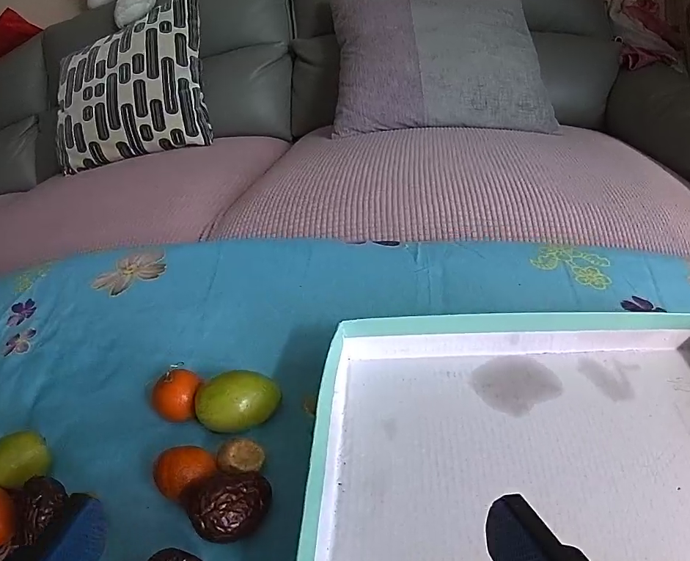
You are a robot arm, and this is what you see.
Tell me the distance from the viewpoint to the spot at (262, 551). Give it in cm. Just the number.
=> 18.3
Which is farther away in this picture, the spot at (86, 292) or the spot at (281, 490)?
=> spot at (86, 292)
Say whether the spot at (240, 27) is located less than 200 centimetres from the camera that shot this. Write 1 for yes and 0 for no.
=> 1
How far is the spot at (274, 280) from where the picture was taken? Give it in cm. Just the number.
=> 38.2
